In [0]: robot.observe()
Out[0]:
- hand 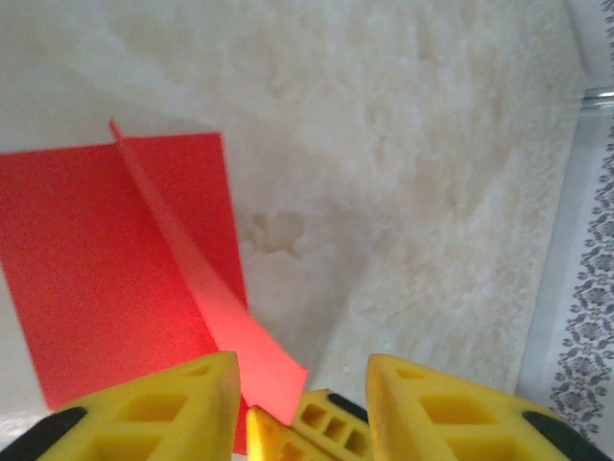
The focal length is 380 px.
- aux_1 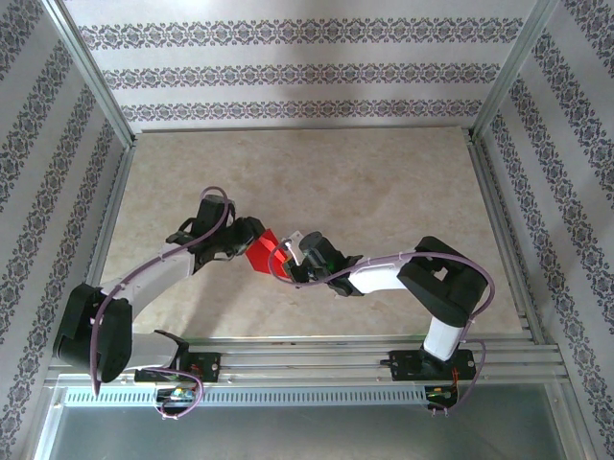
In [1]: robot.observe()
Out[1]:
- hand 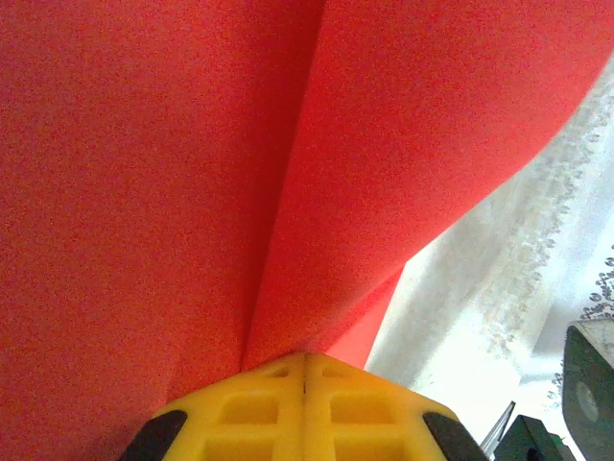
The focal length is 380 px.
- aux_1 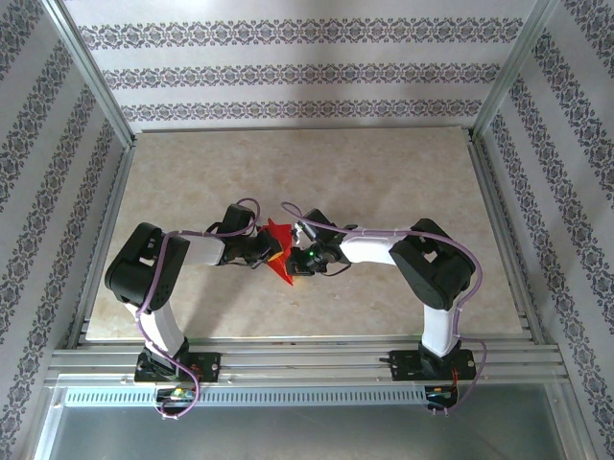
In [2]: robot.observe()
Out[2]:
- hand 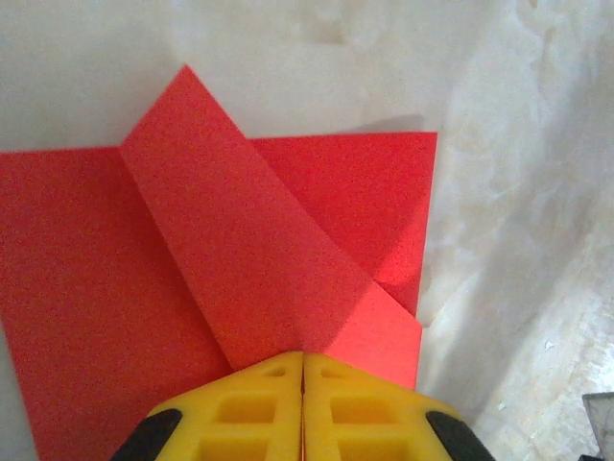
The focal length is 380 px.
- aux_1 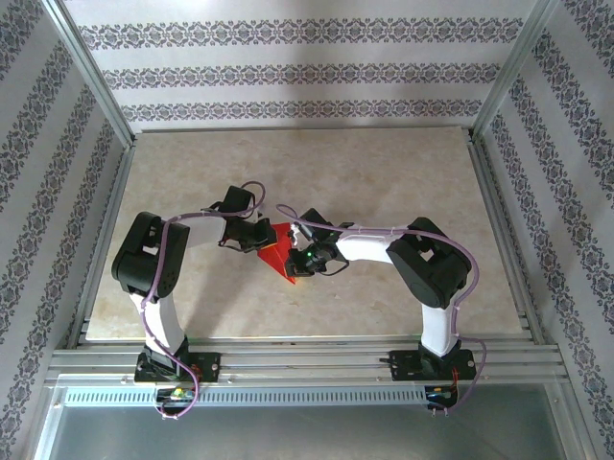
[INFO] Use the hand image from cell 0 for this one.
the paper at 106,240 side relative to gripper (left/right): Left
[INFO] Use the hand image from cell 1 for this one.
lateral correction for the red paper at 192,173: Left: 2 centimeters
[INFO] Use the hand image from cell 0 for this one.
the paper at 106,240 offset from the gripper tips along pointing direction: 7 centimeters
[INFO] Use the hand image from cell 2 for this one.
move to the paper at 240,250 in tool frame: Left: 1 centimeter, up: 4 centimeters, back: 0 centimeters
